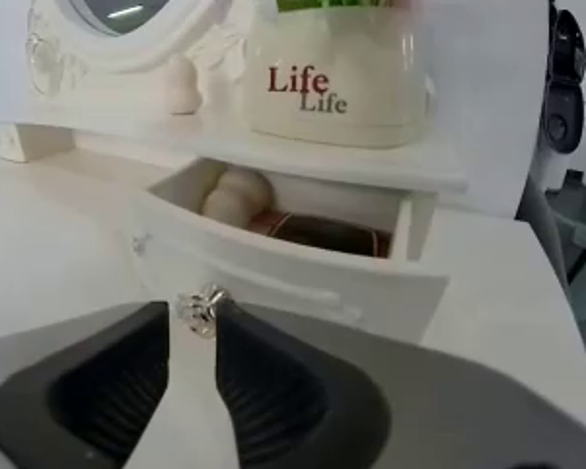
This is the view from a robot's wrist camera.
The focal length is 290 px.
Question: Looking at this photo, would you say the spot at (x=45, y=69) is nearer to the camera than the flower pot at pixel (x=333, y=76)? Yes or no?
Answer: No

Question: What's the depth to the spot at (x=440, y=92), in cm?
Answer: 26.1 centimeters

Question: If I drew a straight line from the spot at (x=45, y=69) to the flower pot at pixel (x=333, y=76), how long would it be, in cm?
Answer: 55.3 centimeters

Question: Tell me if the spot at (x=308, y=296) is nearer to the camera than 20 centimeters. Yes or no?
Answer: Yes

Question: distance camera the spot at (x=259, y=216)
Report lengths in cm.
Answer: 19.9 centimeters

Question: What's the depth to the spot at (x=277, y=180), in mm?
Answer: 187 millimeters

